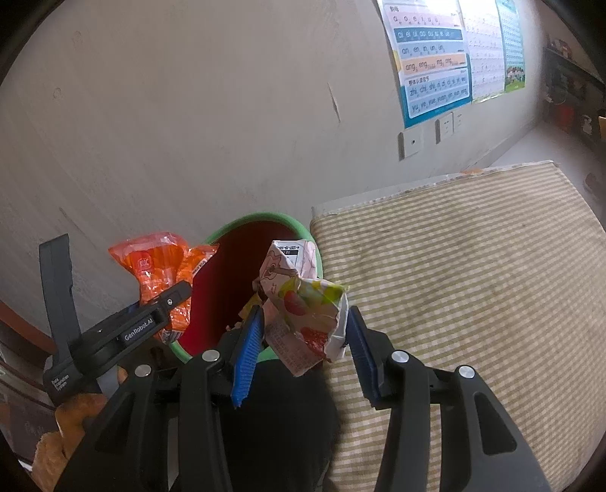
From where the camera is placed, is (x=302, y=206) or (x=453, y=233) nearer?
(x=453, y=233)

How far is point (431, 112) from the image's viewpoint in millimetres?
515

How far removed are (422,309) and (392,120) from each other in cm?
49.9

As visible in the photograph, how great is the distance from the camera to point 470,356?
17.2cm

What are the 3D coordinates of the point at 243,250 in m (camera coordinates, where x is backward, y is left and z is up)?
(-0.407, 0.107, 0.009)

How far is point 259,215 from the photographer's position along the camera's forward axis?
1.153 feet

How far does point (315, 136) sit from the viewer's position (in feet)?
1.475

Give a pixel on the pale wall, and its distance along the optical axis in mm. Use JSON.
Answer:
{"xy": [189, 114], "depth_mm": 312}

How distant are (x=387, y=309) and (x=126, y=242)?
27.9cm

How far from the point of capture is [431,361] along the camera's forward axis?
0.186 metres

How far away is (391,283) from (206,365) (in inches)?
8.81

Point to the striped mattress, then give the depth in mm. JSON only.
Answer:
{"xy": [474, 265], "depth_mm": 220}

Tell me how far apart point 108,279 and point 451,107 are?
1.109m

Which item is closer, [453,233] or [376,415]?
[376,415]

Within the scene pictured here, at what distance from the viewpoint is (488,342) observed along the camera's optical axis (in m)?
0.170

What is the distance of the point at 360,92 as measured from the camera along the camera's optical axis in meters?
0.412

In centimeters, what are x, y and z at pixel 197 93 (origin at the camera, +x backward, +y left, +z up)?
(-29.3, 17.9, 27.4)

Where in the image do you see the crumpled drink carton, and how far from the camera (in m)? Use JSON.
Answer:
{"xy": [303, 314], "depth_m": 0.108}

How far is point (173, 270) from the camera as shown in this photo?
0.682ft

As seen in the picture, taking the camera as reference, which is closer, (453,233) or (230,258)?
(453,233)
